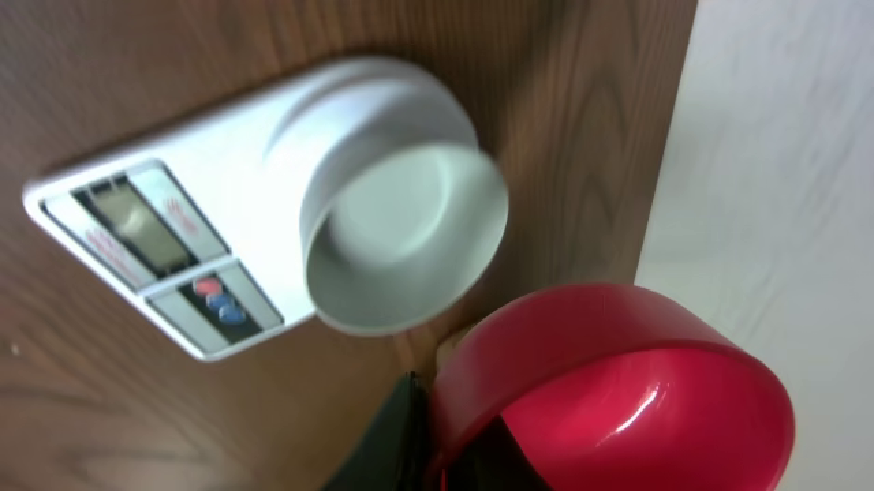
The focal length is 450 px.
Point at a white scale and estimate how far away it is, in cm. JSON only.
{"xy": [310, 205], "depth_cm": 20.9}
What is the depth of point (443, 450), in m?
0.069
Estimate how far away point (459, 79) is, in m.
0.287
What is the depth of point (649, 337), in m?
0.073
